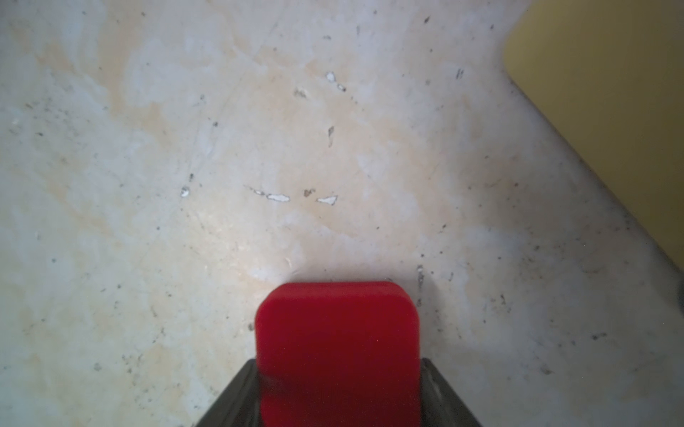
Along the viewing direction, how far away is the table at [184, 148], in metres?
0.104
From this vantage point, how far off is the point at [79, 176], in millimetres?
109
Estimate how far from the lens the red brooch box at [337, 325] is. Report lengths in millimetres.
81
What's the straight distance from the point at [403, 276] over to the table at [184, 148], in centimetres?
10.6
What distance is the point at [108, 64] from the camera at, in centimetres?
10.5
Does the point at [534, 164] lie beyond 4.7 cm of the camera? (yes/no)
yes
